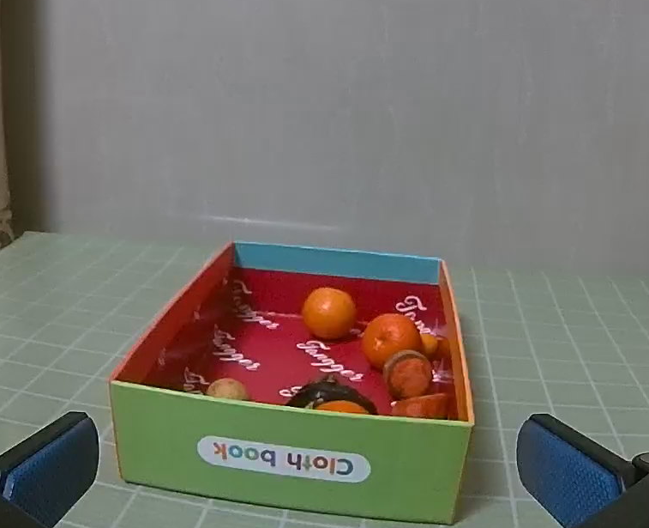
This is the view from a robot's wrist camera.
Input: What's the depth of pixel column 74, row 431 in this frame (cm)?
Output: 11.7 cm, roughly.
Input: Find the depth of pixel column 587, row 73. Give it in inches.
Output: Roughly 23.6 in.
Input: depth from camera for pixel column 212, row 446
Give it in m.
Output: Its depth is about 0.271 m.
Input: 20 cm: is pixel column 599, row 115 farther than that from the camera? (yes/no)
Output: Yes.
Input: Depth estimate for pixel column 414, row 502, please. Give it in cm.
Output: The depth is 27.0 cm.
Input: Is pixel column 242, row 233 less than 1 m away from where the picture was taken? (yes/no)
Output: Yes.
